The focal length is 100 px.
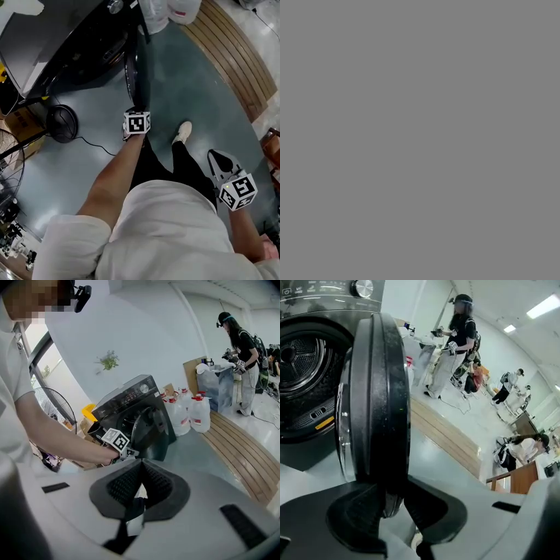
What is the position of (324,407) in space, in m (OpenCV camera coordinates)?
(-0.426, -0.064, 0.338)

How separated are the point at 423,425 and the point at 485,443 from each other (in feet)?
4.80

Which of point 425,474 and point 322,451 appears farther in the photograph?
point 425,474

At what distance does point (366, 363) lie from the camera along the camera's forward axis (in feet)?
0.21

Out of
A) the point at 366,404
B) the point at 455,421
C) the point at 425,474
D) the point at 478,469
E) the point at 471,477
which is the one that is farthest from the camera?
the point at 455,421

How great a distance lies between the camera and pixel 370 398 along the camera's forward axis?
6.6cm

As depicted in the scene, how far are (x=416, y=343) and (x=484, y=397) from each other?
3.25 metres

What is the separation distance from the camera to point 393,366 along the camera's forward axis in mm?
70

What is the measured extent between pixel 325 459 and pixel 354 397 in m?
0.70

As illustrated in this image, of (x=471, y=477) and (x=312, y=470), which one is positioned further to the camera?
(x=471, y=477)

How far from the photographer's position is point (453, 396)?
2378mm

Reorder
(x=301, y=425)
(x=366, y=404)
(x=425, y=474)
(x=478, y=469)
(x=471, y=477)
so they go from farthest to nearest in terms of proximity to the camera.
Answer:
(x=478, y=469) → (x=471, y=477) → (x=425, y=474) → (x=301, y=425) → (x=366, y=404)

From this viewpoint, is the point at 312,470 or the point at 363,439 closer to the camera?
the point at 363,439

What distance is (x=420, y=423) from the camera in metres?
1.12

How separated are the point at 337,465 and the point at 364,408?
670mm

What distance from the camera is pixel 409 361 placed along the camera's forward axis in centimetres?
81.3

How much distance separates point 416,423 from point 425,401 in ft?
2.47

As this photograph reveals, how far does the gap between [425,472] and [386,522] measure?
42.4 cm

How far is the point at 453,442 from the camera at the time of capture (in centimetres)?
121.7

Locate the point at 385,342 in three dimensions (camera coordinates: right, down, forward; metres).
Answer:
(-0.024, -0.064, 0.069)

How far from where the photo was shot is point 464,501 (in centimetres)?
69.6

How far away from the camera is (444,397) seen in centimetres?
216.0

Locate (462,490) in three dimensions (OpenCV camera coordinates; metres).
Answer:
(0.382, 0.571, 0.753)
